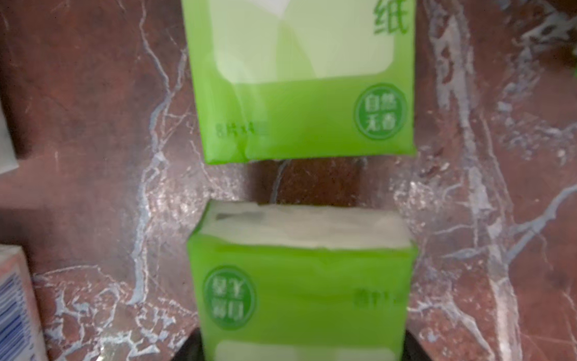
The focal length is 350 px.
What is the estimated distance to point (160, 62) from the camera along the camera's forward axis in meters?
0.107

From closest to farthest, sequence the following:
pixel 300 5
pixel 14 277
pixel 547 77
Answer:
pixel 300 5
pixel 547 77
pixel 14 277

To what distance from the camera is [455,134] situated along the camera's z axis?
10.8 centimetres

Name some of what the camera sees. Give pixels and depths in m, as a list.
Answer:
- green packet (300, 292): 0.075 m

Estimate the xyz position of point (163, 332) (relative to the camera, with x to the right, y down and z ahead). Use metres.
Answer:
(-0.048, 0.054, 0.144)

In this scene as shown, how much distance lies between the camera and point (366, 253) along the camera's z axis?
0.241 feet

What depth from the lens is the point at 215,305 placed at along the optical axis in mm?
78

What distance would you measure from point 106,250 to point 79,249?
0.034ft

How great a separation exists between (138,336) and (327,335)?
0.324 feet

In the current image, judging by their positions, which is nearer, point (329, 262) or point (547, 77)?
point (329, 262)

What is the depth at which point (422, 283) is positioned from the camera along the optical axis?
0.127 metres

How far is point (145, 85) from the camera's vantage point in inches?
4.33

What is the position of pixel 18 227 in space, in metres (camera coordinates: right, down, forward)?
(-0.098, 0.015, 0.132)

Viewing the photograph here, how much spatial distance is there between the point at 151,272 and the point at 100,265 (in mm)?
19

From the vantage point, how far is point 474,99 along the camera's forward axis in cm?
10.4

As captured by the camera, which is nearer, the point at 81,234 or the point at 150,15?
the point at 150,15

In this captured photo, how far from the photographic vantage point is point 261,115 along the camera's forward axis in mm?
82

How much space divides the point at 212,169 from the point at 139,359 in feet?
0.274
